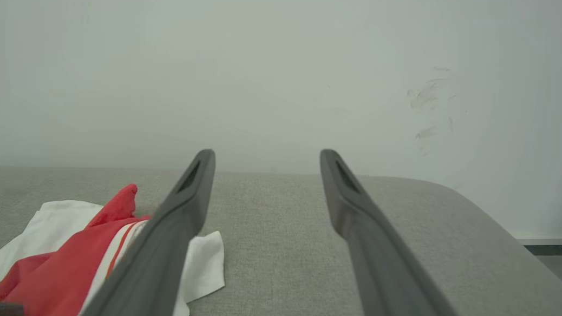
Depth check: which is nearer the camera, the garment near (76, 259) or point (248, 200)?
(a) the garment near (76, 259) (b) point (248, 200)
(a) the garment near (76, 259)
Does the gap between the lens and point (304, 262) exceed 10 centimeters?
(a) Yes (b) No
(a) Yes
Pick the farther one: the white wall near (265, 48) or point (70, 293).
(a) the white wall near (265, 48) (b) point (70, 293)
(a) the white wall near (265, 48)
